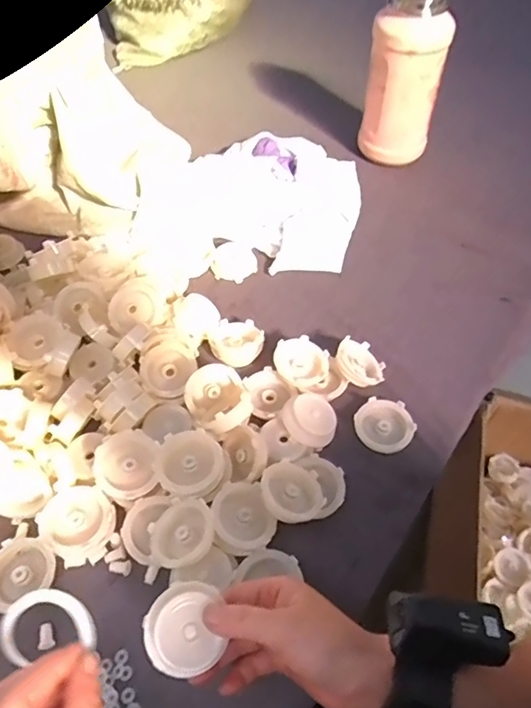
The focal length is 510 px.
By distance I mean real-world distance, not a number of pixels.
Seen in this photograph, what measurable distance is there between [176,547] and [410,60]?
609 mm

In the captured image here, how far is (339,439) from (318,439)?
0.119 ft

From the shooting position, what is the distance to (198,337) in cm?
52.9

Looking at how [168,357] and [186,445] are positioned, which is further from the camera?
[168,357]

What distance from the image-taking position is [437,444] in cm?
47.8

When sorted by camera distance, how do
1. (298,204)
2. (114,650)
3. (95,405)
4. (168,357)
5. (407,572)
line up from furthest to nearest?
(407,572) → (298,204) → (168,357) → (95,405) → (114,650)

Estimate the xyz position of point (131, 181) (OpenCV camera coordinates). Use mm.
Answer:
(-160, -206, 617)

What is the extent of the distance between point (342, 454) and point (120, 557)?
0.702ft

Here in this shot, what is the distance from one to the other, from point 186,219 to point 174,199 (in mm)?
33

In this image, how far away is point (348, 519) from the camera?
42.7 cm

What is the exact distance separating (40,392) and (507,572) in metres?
0.72

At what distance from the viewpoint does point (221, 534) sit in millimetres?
397

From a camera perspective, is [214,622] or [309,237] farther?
[309,237]

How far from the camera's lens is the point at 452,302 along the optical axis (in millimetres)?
585

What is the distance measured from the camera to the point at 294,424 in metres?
0.46

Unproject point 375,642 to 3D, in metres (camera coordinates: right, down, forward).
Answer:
(0.066, 0.174, 0.303)

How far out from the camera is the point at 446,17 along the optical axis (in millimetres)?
611

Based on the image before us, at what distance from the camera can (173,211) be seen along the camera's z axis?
0.64 metres

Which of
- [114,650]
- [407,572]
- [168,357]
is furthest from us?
[407,572]

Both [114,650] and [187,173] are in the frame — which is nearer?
[114,650]

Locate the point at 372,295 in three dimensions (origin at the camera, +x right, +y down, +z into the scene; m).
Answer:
(0.127, -0.069, 0.601)

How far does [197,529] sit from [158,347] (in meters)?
0.19

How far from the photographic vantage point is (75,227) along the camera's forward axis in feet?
2.12
